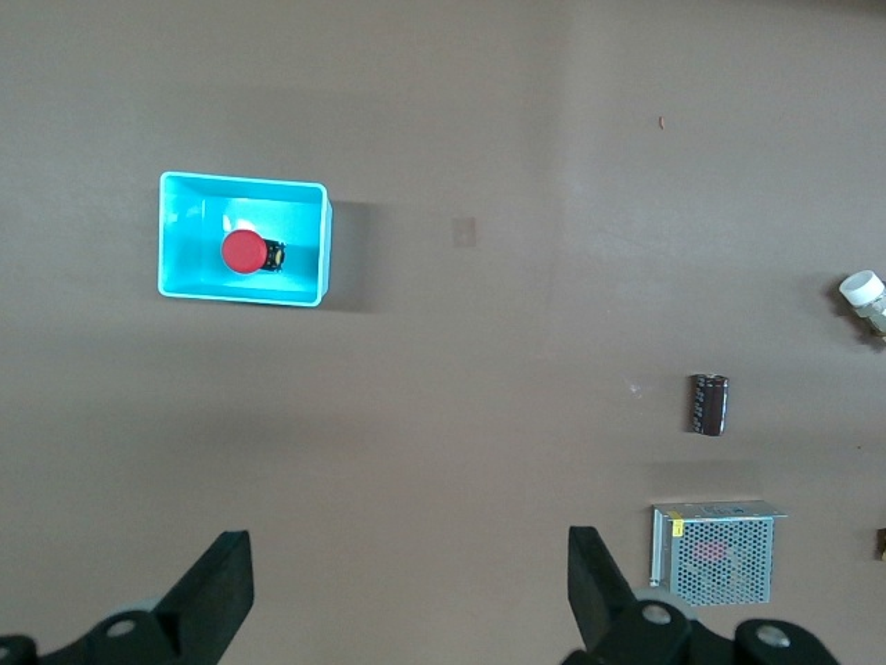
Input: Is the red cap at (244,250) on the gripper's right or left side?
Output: left
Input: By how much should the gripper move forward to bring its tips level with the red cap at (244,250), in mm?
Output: 314
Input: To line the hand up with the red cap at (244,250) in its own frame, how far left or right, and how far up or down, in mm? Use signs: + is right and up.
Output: [-168, 112]
